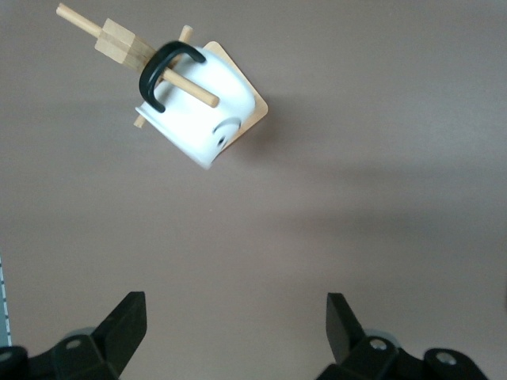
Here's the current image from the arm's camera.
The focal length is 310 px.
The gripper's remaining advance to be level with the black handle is 10 cm.
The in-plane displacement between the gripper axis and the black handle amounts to 7 cm left and 16 cm up.
